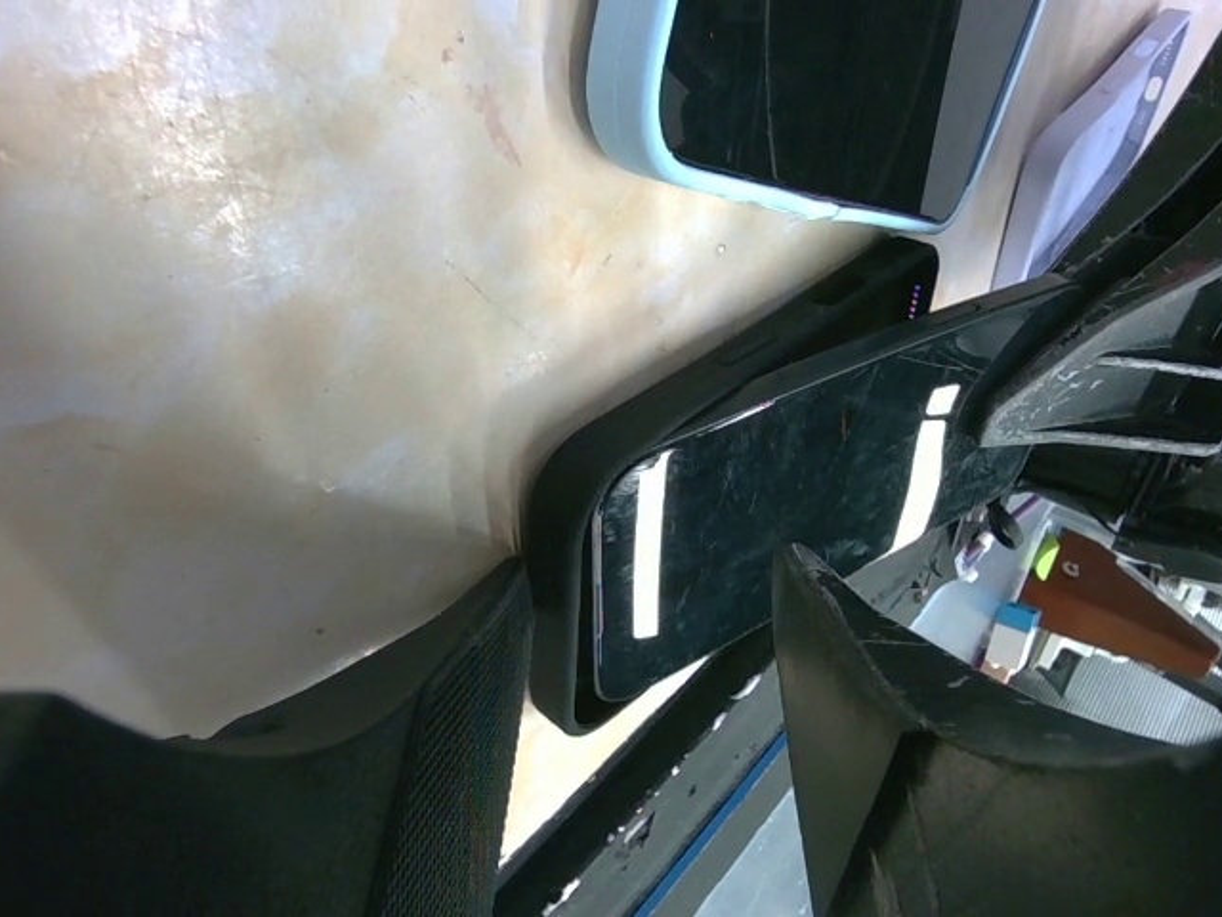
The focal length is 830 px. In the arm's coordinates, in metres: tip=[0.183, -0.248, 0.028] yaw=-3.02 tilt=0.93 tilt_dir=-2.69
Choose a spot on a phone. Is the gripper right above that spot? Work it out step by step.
Phone: at (804, 106)
Where the gripper would land: (630, 553)
Error right in the image ~ 0.046 m
Error up in the image ~ 0.070 m
Image right, in the arm's axes = (cos(yaw), sin(yaw)) = (cos(-3.02), sin(-3.02)) = (-0.993, -0.121)
Image up, in the arm's axes = (-sin(yaw), cos(yaw)) = (0.121, -0.993)
Move = error right * image right + error up * image up = 0.046 * (-0.993, -0.121) + 0.070 * (0.121, -0.993) = (-0.037, -0.075) m
New position = tip + move = (0.183, -0.248) + (-0.037, -0.075) = (0.146, -0.323) m
Distance to move = sqrt((-0.037)**2 + (-0.075)**2) = 0.084 m
Lined up (within 0.02 m)? 0.084 >= 0.02, so no
